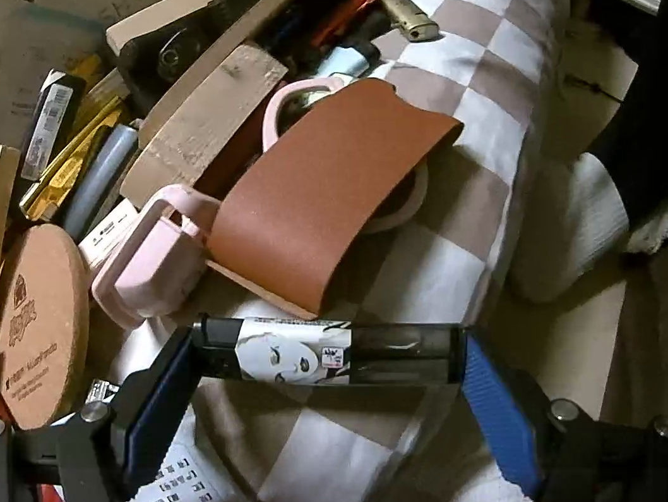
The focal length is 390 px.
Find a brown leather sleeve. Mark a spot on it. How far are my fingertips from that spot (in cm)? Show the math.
Where the fingertips would meet: pixel (324, 330), depth ~ 13.1 cm
Brown leather sleeve: pixel (334, 188), depth ~ 12.3 cm
Forward = object depth - fingertip depth = 12.3 - 13.1 = -0.8 cm
Right of the fingertips ~ 0.3 cm
Down from the fingertips ~ -4.8 cm
Straight-line distance = sqrt(forward**2 + right**2 + down**2) = sqrt((-0.8)**2 + 0.3**2 + (-4.8)**2) = 4.9 cm
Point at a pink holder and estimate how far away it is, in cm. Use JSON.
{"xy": [159, 263], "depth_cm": 11.4}
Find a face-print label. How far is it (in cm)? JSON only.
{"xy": [322, 355], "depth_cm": 10.5}
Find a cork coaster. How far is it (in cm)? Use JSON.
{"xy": [38, 334], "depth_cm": 12.4}
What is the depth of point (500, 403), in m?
0.08
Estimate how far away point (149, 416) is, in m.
0.07
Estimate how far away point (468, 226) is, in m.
0.15
